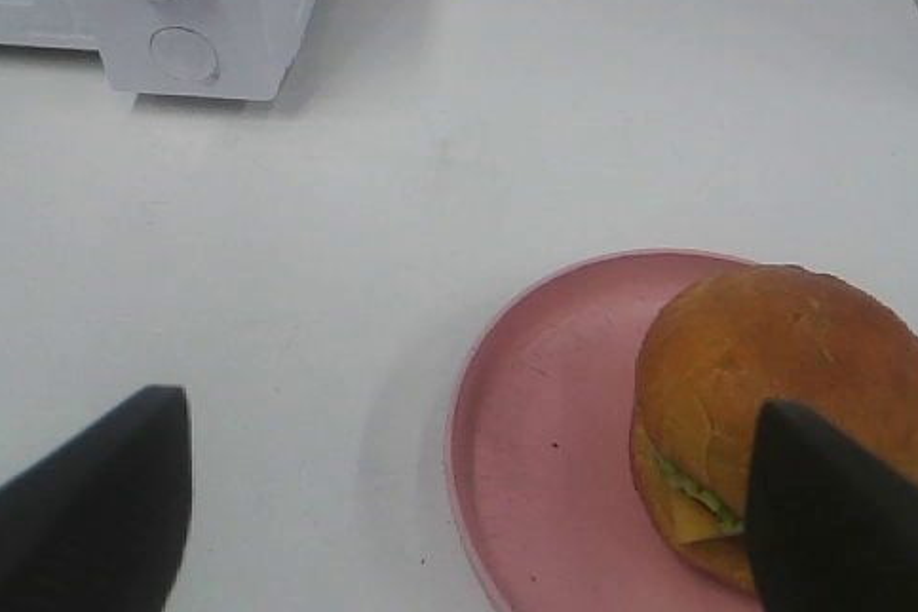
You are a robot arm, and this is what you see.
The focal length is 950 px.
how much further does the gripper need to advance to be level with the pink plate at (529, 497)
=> Still 20.9 centimeters.
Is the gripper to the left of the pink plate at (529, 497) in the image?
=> Yep
